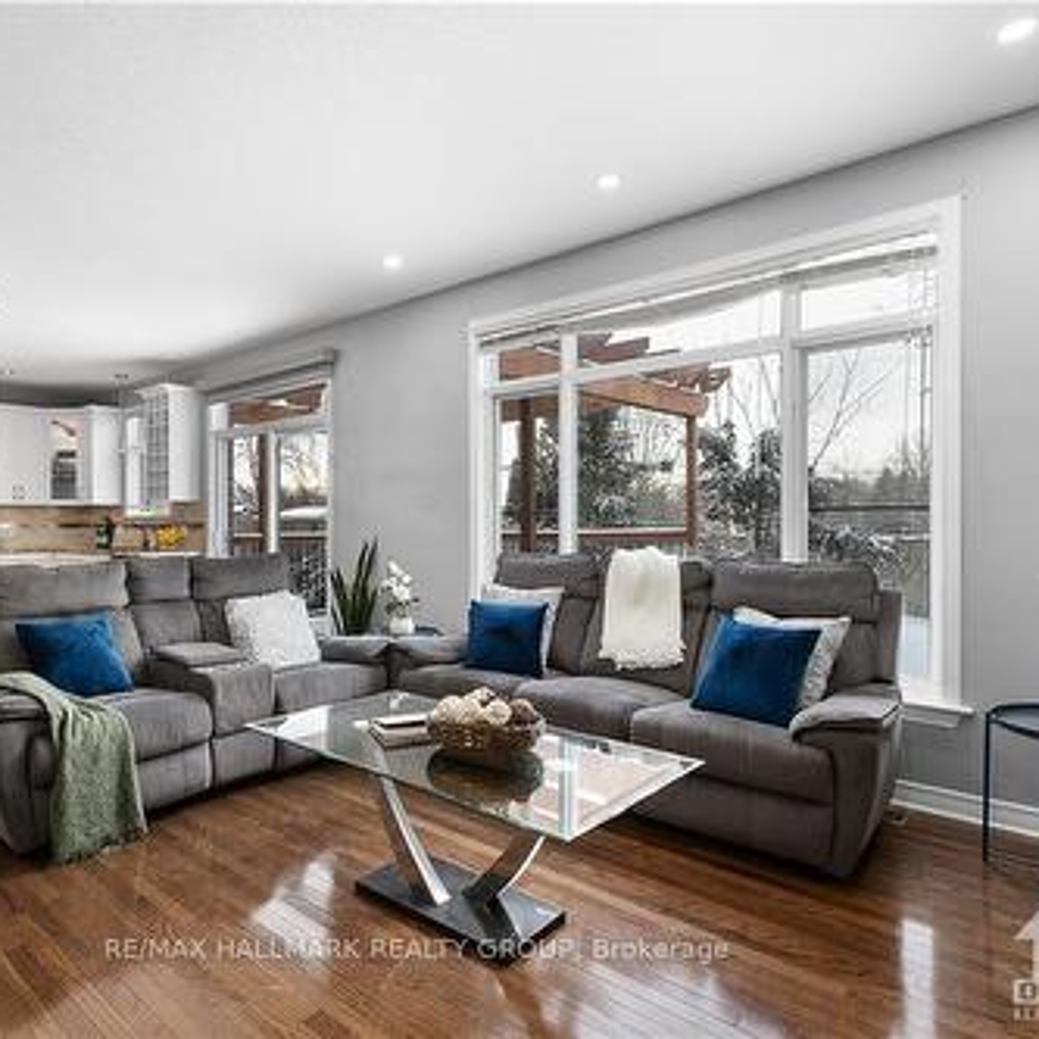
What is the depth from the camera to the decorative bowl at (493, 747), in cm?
227.3
